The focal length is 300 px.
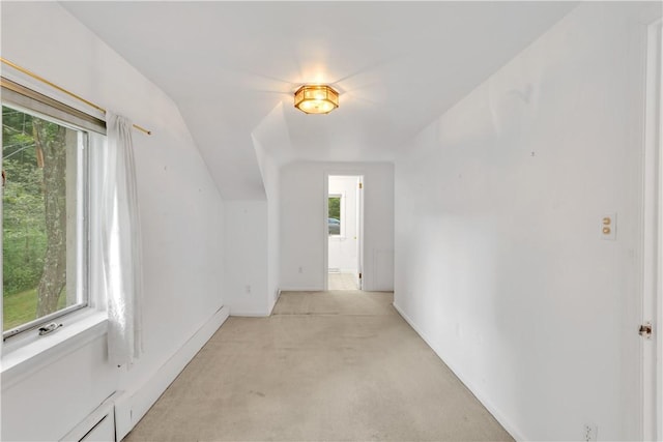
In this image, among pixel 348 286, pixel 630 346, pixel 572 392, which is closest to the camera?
pixel 630 346

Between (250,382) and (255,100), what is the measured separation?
223cm

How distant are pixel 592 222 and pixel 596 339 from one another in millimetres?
493

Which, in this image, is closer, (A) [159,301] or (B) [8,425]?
(B) [8,425]

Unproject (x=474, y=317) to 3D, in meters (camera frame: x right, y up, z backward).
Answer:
(1.05, -0.71, -2.19)

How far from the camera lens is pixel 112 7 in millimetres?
1342

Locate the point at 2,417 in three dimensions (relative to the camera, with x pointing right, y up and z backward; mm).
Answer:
(-1254, -750, -1137)

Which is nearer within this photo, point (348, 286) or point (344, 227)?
point (348, 286)

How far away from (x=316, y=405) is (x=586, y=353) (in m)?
1.60

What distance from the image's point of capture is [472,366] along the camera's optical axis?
221 centimetres

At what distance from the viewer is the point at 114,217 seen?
1.66 m

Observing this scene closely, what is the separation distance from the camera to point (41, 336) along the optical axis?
1404mm

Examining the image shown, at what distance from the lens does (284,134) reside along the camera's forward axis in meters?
3.45

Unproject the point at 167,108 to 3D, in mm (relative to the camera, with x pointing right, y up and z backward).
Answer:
(-1298, 893, -2357)

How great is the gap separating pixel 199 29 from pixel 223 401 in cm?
232

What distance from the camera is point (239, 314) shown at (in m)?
3.94

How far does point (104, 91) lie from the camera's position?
5.51 feet

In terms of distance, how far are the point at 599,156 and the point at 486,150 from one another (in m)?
0.85

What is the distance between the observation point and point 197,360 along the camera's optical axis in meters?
2.70

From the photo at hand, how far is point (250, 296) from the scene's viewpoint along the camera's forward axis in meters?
3.95

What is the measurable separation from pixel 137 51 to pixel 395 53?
1464mm

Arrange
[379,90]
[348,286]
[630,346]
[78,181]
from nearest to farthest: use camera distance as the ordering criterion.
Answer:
[630,346]
[78,181]
[379,90]
[348,286]
